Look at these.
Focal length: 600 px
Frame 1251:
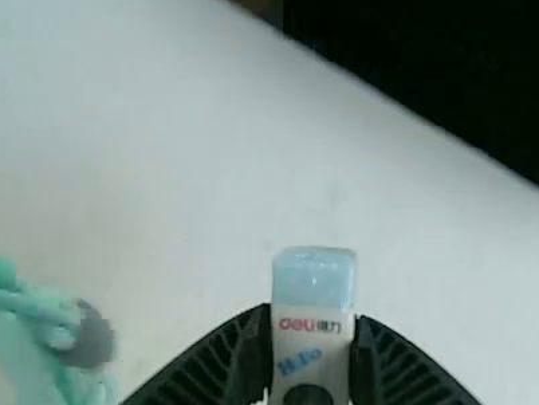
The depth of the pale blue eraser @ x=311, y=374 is 125 millimeters.
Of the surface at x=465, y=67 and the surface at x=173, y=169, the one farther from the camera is the surface at x=465, y=67.
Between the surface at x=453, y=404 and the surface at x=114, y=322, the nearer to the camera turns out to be the surface at x=453, y=404.
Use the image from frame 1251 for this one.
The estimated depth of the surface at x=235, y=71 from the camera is 431 millimeters.
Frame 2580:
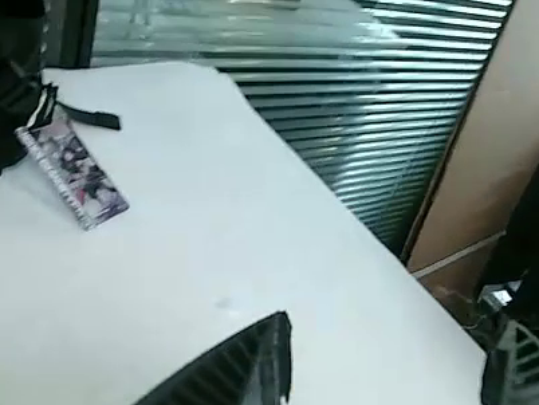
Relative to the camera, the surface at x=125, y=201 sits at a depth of 551 millimeters.
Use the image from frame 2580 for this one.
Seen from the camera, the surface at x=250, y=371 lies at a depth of 110 millimeters.
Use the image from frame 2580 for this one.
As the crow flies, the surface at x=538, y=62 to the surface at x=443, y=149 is 240 millimeters.
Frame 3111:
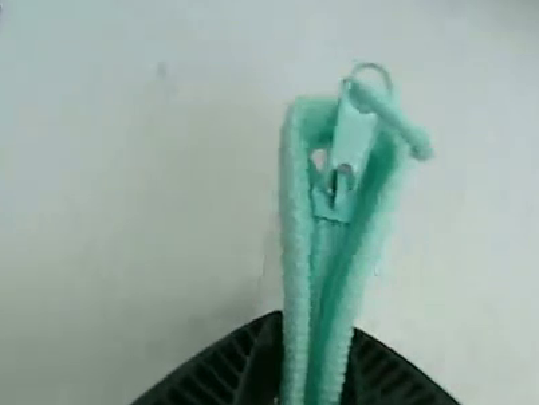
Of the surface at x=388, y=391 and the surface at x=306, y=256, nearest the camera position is the surface at x=388, y=391.
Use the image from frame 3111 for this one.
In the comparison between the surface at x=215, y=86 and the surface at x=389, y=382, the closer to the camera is the surface at x=389, y=382.
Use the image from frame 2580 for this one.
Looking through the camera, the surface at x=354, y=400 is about 454 millimeters away.
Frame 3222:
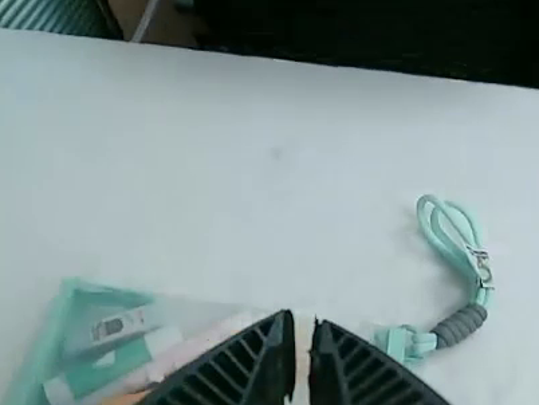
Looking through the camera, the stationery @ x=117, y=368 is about 355 millimeters away.
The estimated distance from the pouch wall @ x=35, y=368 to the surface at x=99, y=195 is 143 millimeters.
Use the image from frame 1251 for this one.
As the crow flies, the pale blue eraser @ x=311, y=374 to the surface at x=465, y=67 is 501 millimeters.
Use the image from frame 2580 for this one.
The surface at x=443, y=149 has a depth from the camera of 1211 millimeters.
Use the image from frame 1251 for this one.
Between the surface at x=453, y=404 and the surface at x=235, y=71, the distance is 360 millimeters.
